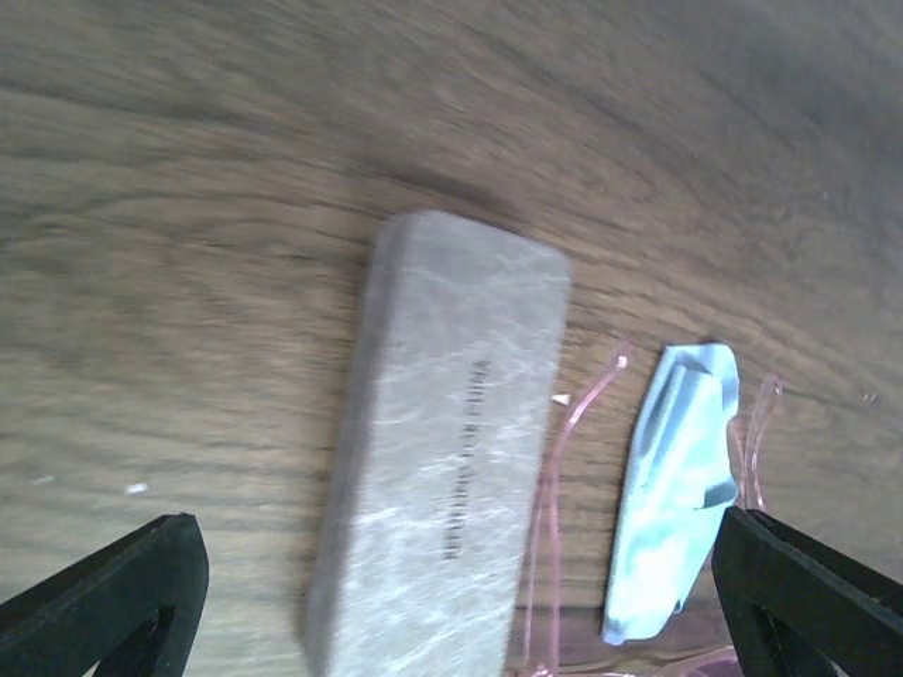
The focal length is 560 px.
Whether the light blue cloth at (679, 494) is to the gripper's right. True or false?
true
By how much should the gripper move forward to bring its tips level with the grey case at (412, 595)?
2.2 inches
In the wrist camera's image, what's the vertical gap between the grey case at (412, 595) and the gripper's pointing direction?
down by 3.0 inches
Which side of the fingers is the grey case at (412, 595) on, and how far over?
left by 0.6 inches
